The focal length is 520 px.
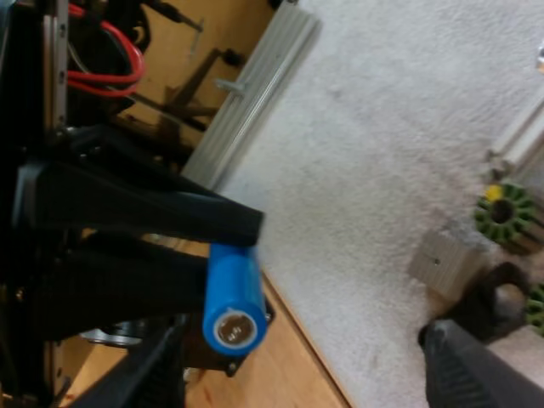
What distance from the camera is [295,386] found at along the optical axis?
0.488m

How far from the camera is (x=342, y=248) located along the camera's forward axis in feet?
1.617

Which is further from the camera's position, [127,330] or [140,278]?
[127,330]

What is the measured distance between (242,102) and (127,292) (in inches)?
20.18

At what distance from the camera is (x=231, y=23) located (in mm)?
2358

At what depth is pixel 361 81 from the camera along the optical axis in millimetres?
539

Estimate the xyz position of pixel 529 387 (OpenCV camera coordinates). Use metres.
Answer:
(0.039, 0.027, 0.081)

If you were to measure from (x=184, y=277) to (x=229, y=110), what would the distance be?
1.711 ft

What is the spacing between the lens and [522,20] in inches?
16.53

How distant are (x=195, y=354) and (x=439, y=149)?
30.6 centimetres

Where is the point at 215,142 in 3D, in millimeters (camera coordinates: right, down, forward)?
(-85, -95, 702)

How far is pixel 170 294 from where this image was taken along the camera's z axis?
0.197 m

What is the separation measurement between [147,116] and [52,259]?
2.251 m

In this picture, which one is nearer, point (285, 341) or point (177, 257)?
point (177, 257)

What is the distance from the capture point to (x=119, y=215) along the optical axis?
172 mm

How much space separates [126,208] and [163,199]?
13 mm

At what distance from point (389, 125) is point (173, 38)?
2.185 metres

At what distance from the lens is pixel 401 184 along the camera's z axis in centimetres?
46.1

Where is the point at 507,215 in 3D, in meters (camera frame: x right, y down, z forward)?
(0.151, 0.002, 0.344)

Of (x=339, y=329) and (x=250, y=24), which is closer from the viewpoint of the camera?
(x=339, y=329)

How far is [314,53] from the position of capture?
24.11 inches

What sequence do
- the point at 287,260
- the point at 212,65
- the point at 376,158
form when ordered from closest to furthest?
the point at 376,158 → the point at 287,260 → the point at 212,65

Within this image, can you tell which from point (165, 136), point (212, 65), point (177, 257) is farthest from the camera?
point (212, 65)
